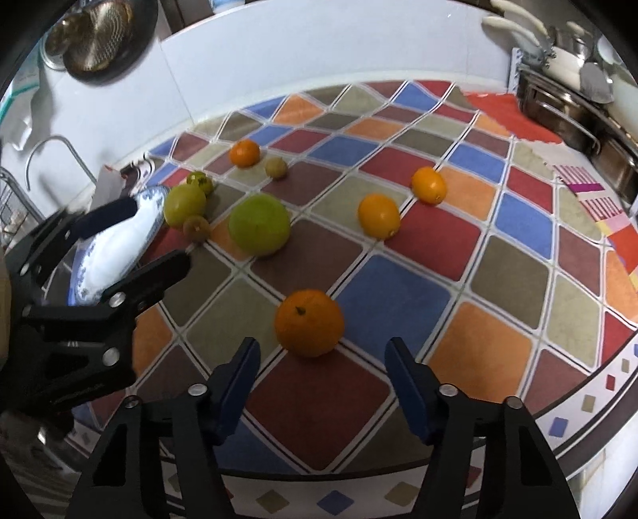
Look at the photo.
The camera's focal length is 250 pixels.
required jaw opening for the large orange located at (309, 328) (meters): 0.040
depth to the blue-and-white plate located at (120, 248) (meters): 0.262
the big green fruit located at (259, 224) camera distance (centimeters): 17.2
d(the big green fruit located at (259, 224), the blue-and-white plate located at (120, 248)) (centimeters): 25.9
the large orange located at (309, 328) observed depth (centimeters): 12.8
